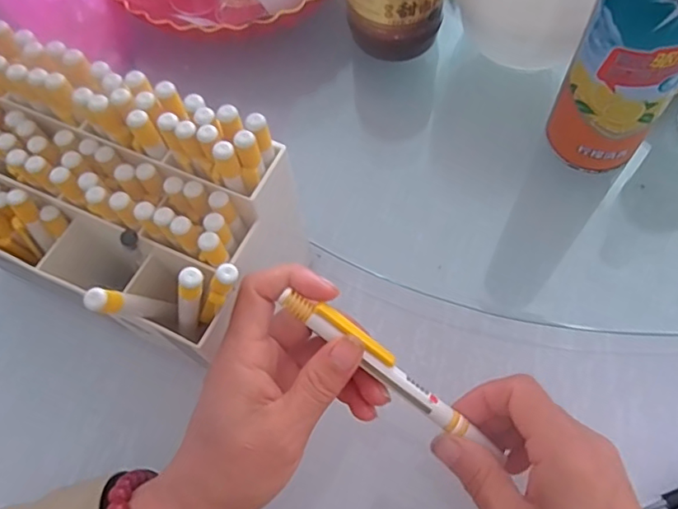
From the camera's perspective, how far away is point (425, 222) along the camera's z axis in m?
0.546

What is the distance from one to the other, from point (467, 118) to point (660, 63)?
0.703ft

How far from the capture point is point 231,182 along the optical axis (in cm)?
26.8

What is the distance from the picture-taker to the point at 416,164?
53.0 cm

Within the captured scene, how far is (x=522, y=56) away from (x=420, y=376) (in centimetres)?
24.7

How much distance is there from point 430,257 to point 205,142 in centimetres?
33.5

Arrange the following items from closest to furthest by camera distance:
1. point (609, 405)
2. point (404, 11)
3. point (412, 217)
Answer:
point (609, 405)
point (404, 11)
point (412, 217)

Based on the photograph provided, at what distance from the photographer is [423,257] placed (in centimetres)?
55.4

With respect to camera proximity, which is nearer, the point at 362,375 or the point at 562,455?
the point at 562,455

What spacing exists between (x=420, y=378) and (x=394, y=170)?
0.801 feet

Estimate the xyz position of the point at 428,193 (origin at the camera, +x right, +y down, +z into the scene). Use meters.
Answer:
(0.089, -0.060, 0.536)

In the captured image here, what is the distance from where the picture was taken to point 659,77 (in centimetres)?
28.8

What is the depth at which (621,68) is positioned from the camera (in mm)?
292

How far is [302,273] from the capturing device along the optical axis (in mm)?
265

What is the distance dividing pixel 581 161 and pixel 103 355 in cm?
35.0

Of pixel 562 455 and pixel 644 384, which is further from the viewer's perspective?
pixel 644 384

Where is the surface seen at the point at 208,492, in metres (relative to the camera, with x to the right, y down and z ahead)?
(-0.057, 0.105, 0.253)

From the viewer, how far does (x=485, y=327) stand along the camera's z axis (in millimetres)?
369

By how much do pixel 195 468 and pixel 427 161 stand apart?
0.358m

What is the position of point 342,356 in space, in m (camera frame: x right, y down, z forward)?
(0.002, 0.047, 0.259)

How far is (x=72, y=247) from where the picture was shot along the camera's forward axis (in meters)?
0.320

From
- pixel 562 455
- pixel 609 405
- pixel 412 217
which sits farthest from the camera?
pixel 412 217

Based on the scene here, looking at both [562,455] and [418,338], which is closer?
[562,455]
